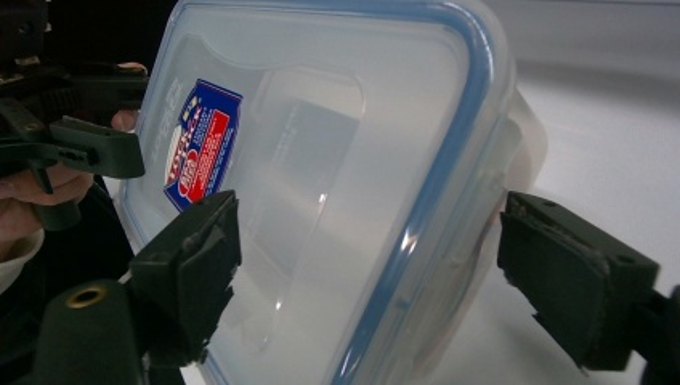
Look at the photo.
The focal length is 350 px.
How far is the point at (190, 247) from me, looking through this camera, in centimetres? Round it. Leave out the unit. 7
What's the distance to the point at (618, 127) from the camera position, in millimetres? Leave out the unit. 135
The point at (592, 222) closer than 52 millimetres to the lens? no
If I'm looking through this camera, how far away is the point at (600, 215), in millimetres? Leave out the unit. 126
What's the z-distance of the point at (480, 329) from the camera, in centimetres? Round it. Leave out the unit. 13
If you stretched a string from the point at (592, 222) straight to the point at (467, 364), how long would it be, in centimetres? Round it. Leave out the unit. 7
